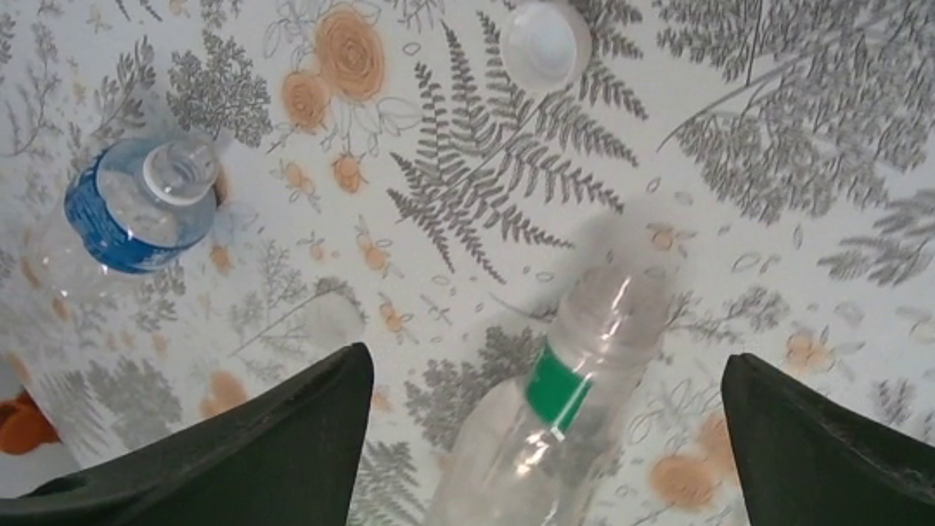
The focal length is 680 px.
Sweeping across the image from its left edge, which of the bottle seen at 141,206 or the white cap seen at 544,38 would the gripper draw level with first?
The bottle.
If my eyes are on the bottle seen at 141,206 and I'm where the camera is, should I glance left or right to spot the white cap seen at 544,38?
Right.
